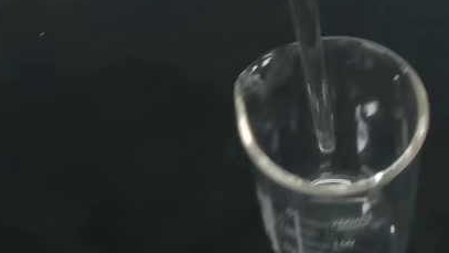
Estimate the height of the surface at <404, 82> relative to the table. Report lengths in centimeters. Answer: 9.6 cm
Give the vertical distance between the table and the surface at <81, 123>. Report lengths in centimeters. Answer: 0.0 cm
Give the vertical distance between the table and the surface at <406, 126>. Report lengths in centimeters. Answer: 8.8 cm
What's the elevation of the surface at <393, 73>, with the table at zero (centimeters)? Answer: 9.4 cm
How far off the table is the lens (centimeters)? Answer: 29.8 cm
